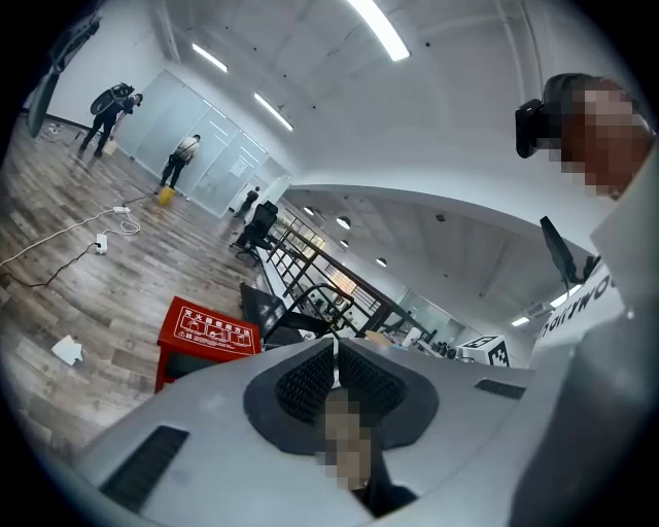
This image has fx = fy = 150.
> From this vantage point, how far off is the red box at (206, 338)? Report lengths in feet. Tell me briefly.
Along the camera's viewing axis, the red box at (206, 338) is 1.3 ft out.
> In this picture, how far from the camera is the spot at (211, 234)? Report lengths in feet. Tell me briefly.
The depth of the spot at (211, 234) is 8.2 ft.
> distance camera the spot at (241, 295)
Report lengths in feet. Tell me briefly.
The camera sees the spot at (241, 295) at a depth of 4.5 ft.
